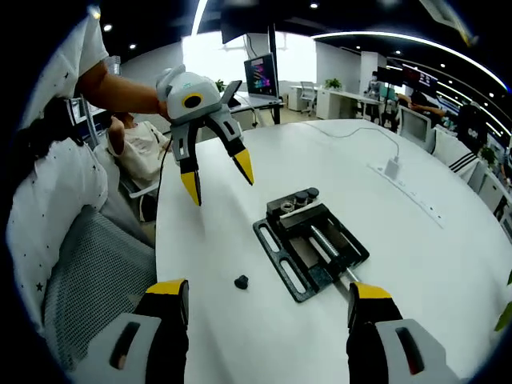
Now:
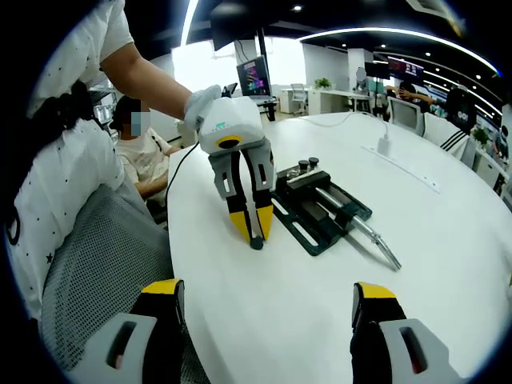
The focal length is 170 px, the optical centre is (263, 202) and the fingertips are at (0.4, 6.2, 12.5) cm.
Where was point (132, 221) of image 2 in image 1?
[118, 242]
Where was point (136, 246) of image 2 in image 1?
[123, 268]
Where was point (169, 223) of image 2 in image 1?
[156, 239]
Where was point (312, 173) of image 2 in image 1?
[309, 207]
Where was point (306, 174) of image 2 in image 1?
[302, 209]
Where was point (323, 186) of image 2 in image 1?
[320, 222]
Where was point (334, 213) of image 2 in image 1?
[327, 256]
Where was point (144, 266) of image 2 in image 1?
[131, 288]
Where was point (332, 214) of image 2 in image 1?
[325, 257]
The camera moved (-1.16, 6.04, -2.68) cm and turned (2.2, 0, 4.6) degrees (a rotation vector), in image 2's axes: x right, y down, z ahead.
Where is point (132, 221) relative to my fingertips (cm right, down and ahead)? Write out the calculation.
Same point in image 1: (118, 242)
Lens distortion: too large to triangulate
Estimated depth ≈ 22.0 cm
Right of the camera ≈ -21.7 cm
Down from the camera ≈ 3.0 cm
Offset = (right, down, depth) - fingertips = (-21.7, 3.0, 22.0) - (0.4, 6.2, 12.5) = (-22.1, -3.2, 9.5) cm
Between the fingers? no
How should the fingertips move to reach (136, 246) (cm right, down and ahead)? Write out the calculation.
Same point in image 1: (123, 268)
Lens distortion: too large to triangulate
Estimated depth ≈ 20.7 cm
Right of the camera ≈ -20.0 cm
Down from the camera ≈ 6.9 cm
Offset = (right, down, depth) - fingertips = (-20.0, 6.9, 20.7) - (0.4, 6.2, 12.5) = (-20.4, 0.7, 8.2) cm
Between the fingers? no
